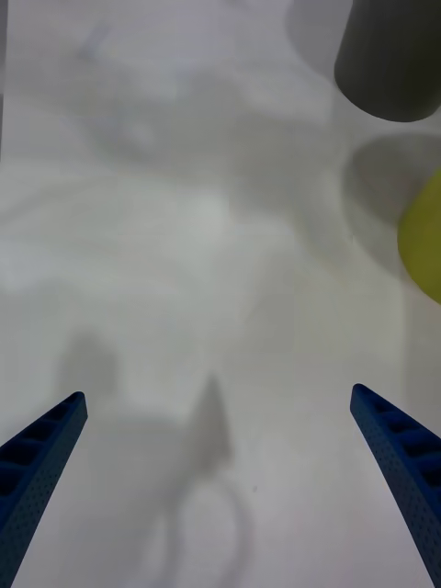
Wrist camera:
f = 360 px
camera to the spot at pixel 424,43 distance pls Approx. 0.399 m.
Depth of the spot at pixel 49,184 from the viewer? Approx. 0.375 m.
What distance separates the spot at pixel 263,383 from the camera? Approx. 0.326 m.
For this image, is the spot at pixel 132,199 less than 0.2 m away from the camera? No.
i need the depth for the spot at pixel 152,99 Approx. 0.448 m.
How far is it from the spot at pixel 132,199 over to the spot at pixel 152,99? Approx. 0.157 m.
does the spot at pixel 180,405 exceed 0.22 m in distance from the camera Yes.
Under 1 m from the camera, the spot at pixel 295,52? Yes.
